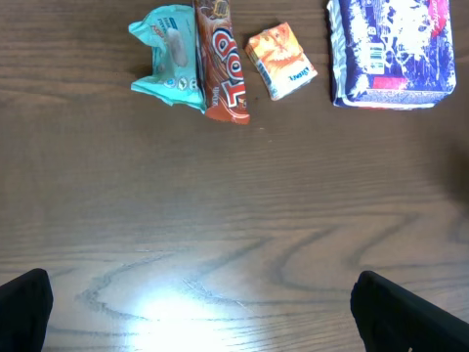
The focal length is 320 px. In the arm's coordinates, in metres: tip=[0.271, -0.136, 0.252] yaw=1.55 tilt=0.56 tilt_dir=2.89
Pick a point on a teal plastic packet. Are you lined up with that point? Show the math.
Teal plastic packet: at (165, 30)
Where the gripper would land: (164, 227)
Gap right in the image ≈ -0.005 m
Gap up in the image ≈ 0.203 m
Image right, in the arm's axes = (cos(yaw), sin(yaw)) = (cos(1.55), sin(1.55)) = (0.021, 1.000)
Image up, in the arm's axes = (-sin(yaw), cos(yaw)) = (-1.000, 0.021)
Move = gap right × image right + gap up × image up = -0.005 × (0.021, 1.000) + 0.203 × (-1.000, 0.021) = (-0.203, -0.001) m
New position = tip + move = (0.271, -0.136) + (-0.203, -0.001) = (0.068, -0.137) m
Length of the move = √((-0.203)² + (-0.001)²) = 0.203 m
Lined up (within 0.02 m)? 0.203 ≥ 0.02, so no
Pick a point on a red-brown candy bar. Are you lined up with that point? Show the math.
Red-brown candy bar: at (220, 65)
Where the gripper would land: (164, 227)
Gap right in the image ≈ 0.053 m
Gap up in the image ≈ 0.173 m
Image right, in the arm's axes = (cos(yaw), sin(yaw)) = (cos(1.55), sin(1.55)) = (0.021, 1.000)
Image up, in the arm's axes = (-sin(yaw), cos(yaw)) = (-1.000, 0.021)
Move = gap right × image right + gap up × image up = 0.053 × (0.021, 1.000) + 0.173 × (-1.000, 0.021) = (-0.172, 0.057) m
New position = tip + move = (0.271, -0.136) + (-0.172, 0.057) = (0.099, -0.079) m
Length of the move = √((-0.172)² + 0.057²) = 0.181 m
Lined up (within 0.02 m)? 0.181 ≥ 0.02, so no
